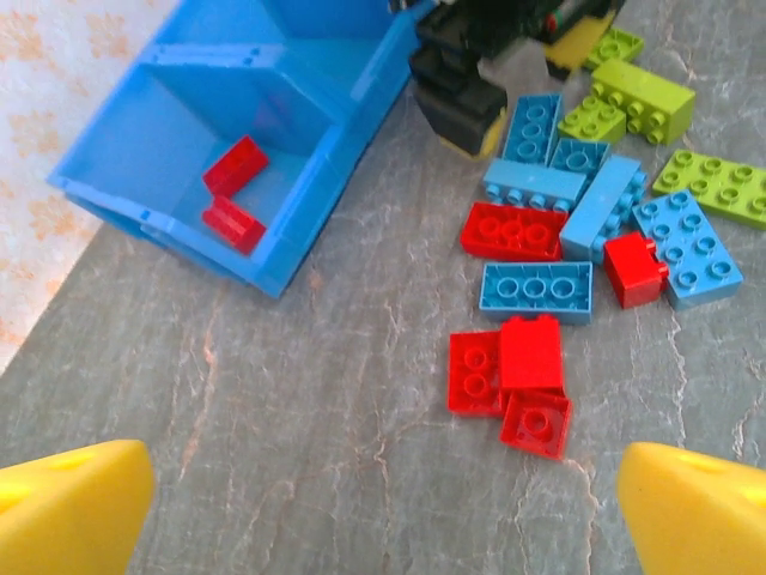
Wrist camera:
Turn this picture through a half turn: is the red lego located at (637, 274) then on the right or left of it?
Left

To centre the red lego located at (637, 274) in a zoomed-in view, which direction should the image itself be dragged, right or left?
Left

